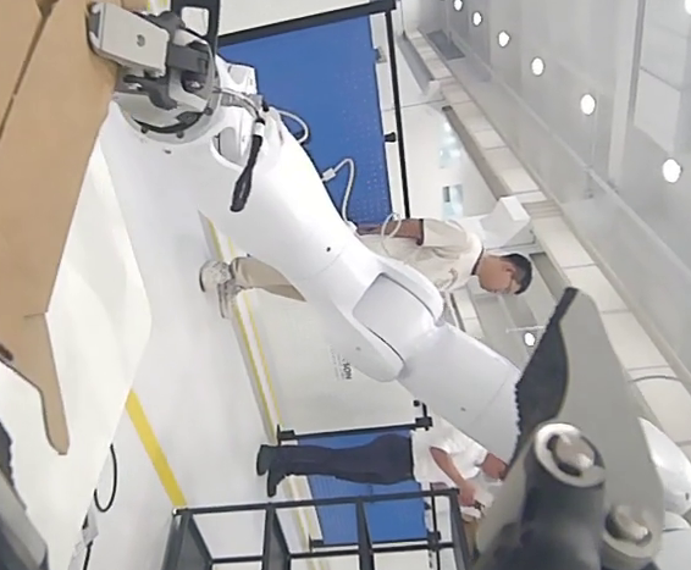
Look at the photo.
> Estimate the camera's range to point 623,172. (Unit: centimeters) Round it. Format: JSON
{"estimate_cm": 526}
> Estimate the camera's range to point 465,161. (Unit: centimeters) Round it. Format: JSON
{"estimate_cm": 643}
> Estimate the camera's range to point 664,306. (Unit: centimeters) Round it. Format: JSON
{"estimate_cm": 518}
